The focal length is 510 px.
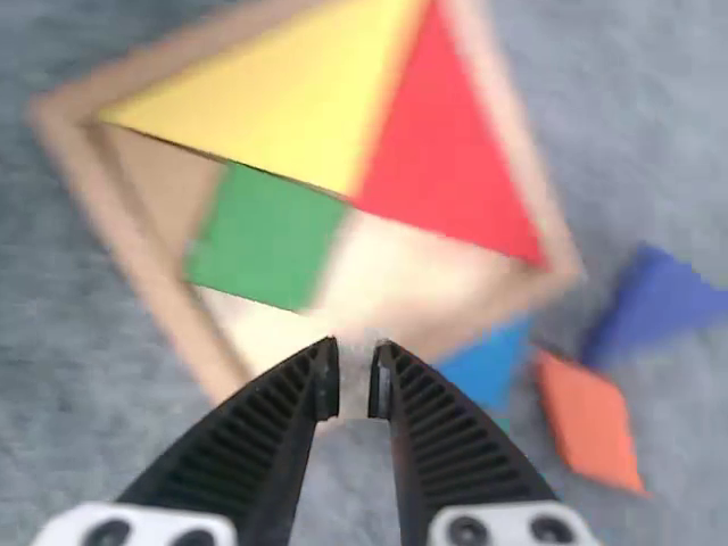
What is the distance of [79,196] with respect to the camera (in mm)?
144

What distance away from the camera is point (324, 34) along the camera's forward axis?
0.464 feet

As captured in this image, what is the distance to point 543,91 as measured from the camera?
0.166 meters

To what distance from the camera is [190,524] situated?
72 millimetres

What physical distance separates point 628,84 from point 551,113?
2.9cm

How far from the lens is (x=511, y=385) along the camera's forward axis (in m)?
0.180

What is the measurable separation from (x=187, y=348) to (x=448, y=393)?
0.267 ft

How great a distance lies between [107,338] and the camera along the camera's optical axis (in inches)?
5.98

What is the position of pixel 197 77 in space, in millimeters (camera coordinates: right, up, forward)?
(-47, 52, 137)

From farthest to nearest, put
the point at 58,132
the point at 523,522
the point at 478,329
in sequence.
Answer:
the point at 478,329
the point at 58,132
the point at 523,522

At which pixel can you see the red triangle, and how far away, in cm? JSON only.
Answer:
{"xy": [448, 171], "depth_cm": 15.5}

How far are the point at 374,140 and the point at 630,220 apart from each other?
0.096 m

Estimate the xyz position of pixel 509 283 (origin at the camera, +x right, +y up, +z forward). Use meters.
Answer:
(0.045, -0.003, 0.171)

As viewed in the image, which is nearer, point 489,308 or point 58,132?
point 58,132

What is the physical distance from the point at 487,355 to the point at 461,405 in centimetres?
6.7

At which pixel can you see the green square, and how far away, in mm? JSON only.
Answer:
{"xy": [262, 233], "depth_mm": 147}

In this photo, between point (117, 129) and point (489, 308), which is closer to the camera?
point (117, 129)

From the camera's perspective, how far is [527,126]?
0.536ft

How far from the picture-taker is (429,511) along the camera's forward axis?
0.080 metres

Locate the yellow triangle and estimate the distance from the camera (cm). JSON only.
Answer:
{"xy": [283, 101], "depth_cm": 14.2}
